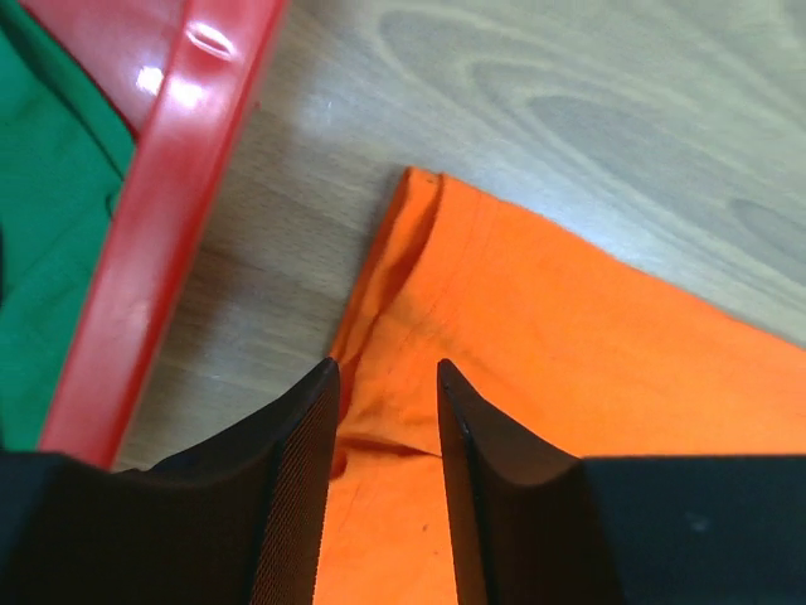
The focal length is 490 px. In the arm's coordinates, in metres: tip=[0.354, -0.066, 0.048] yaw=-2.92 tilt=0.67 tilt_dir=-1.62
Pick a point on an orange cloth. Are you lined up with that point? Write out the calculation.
Orange cloth: at (602, 358)
Going straight down, the gripper lands at: (372, 344)
Gap right in the picture ≈ 0.095 m
Gap up in the picture ≈ -0.014 m
Picture right, in the arm's axes = (cos(yaw), sin(yaw)) = (cos(-2.92), sin(-2.92)) = (-0.976, -0.220)
Picture up, in the arm's axes = (-sin(yaw), cos(yaw)) = (0.220, -0.976)
Move = gap right × picture right + gap up × picture up = 0.095 × (-0.976, -0.220) + (-0.014) × (0.220, -0.976) = (-0.096, -0.007) m
Target = tip + move = (0.354, -0.066) + (-0.096, -0.007) = (0.258, -0.073) m
Distance to move = √((-0.096)² + (-0.007)²) = 0.096 m
Lined up (within 0.02 m)? 0.096 ≥ 0.02, so no
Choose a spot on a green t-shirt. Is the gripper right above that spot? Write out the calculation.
Green t-shirt: at (66, 144)
Going straight down, the gripper lands at: (372, 344)
Gap right in the picture ≈ -0.087 m
Gap up in the picture ≈ 0.067 m
Picture right, in the arm's axes = (cos(yaw), sin(yaw)) = (cos(-2.92), sin(-2.92)) = (-0.976, -0.220)
Picture up, in the arm's axes = (-sin(yaw), cos(yaw)) = (0.220, -0.976)
Move = gap right × picture right + gap up × picture up = -0.087 × (-0.976, -0.220) + 0.067 × (0.220, -0.976) = (0.100, -0.046) m
Target = tip + move = (0.354, -0.066) + (0.100, -0.046) = (0.454, -0.112) m
Distance to move = √(0.100² + (-0.046)²) = 0.110 m
Lined up (within 0.02 m)? 0.110 ≥ 0.02, so no
